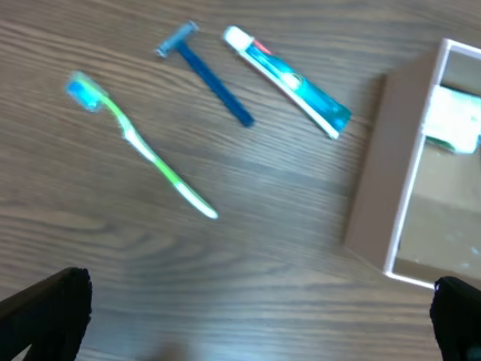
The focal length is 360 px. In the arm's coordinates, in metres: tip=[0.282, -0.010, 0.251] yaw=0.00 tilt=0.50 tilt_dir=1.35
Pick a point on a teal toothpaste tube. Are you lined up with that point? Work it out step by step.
Teal toothpaste tube: at (328, 113)
Spot straight below the gripper: (227, 203)
Offset right in the picture ≈ 0.098 m
Offset up in the picture ≈ 0.089 m
Picture right, in the arm's axes = (cos(yaw), sin(yaw)) = (cos(0.00), sin(0.00)) = (1.000, 0.000)
Picture up, in the arm's axes = (-sin(yaw), cos(yaw)) = (0.000, 1.000)
Move = offset right * picture right + offset up * picture up = 0.098 * (1.000, 0.000) + 0.089 * (0.000, 1.000) = (0.098, 0.089) m
New position = tip + move = (0.282, -0.010) + (0.098, 0.089) = (0.380, 0.079) m
Distance to move = sqrt(0.098^2 + 0.089^2) = 0.132 m
Lined up (within 0.02 m)? 0.132 >= 0.02, so no
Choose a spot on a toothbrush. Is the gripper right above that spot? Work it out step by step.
Toothbrush: at (90, 95)
Spot straight below the gripper: (227, 203)
Offset right in the picture ≈ -0.128 m
Offset up in the picture ≈ 0.100 m
Picture right, in the arm's axes = (cos(yaw), sin(yaw)) = (cos(0.00), sin(0.00)) = (1.000, 0.000)
Picture up, in the arm's axes = (-sin(yaw), cos(yaw)) = (0.000, 1.000)
Move = offset right * picture right + offset up * picture up = -0.128 * (1.000, 0.000) + 0.100 * (0.000, 1.000) = (-0.128, 0.100) m
New position = tip + move = (0.282, -0.010) + (-0.128, 0.100) = (0.154, 0.090) m
Distance to move = sqrt((-0.128)^2 + 0.100^2) = 0.162 m
Lined up (within 0.02 m)? 0.162 >= 0.02, so no
